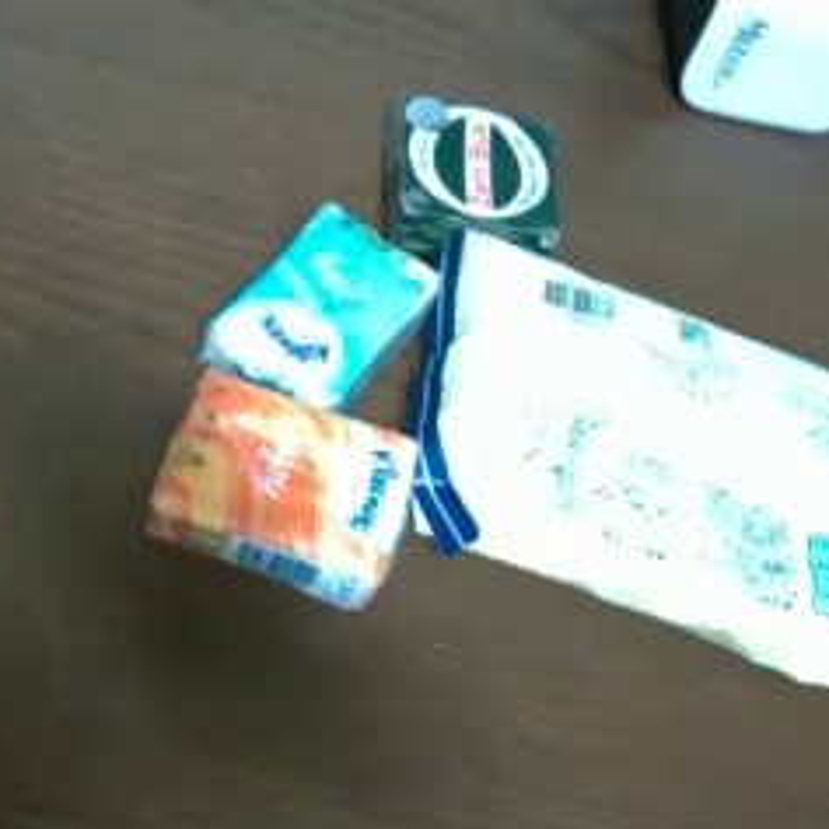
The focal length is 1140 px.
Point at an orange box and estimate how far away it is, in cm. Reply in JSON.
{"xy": [281, 487], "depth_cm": 34.5}
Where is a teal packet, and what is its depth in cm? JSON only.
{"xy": [313, 327], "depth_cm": 37.0}
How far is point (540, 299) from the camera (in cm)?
38.2
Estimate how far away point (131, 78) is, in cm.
45.1
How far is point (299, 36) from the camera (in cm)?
48.1
